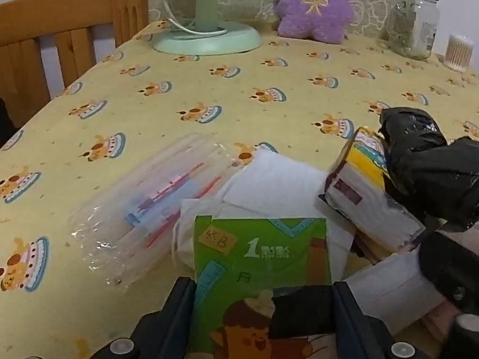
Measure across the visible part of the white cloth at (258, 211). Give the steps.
Physical size ≈ 8.0 cm
Opposite edges: (181, 204), (345, 219)
Size in the image = √((345 − 181)² + (219 − 204)²) = 165 px
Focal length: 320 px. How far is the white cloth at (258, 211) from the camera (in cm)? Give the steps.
Depth = focal length × physical size / size in the image = 320 × 8.0 / 165 = 15.5 cm
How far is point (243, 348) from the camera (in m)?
0.092
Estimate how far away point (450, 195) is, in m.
0.120
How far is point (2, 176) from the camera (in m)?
0.190
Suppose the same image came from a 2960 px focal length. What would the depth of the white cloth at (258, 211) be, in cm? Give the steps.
Depth = focal length × physical size / size in the image = 2960 × 8.0 / 165 = 143.5 cm
